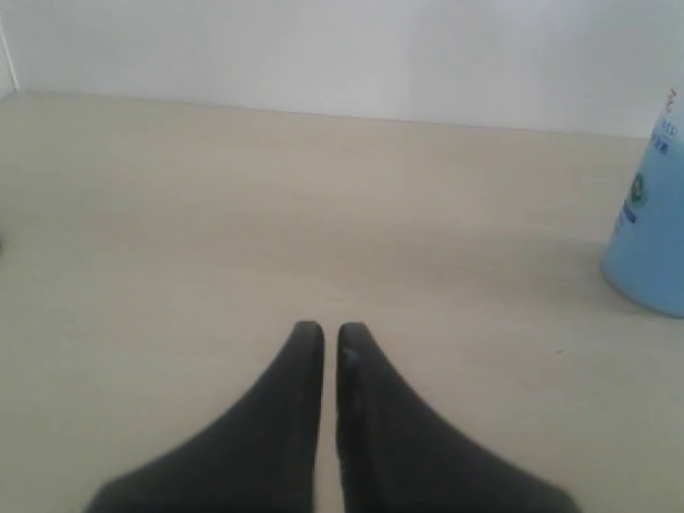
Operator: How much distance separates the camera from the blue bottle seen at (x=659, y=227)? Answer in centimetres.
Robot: 35.6 cm
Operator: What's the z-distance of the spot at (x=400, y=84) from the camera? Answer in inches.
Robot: 23.5 in
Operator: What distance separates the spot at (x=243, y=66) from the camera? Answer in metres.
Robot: 0.609 m
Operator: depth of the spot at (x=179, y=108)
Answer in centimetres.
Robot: 65.0 cm
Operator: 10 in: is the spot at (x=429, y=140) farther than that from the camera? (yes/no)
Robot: yes
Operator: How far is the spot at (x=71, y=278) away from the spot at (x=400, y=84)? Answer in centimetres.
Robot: 38.6 cm
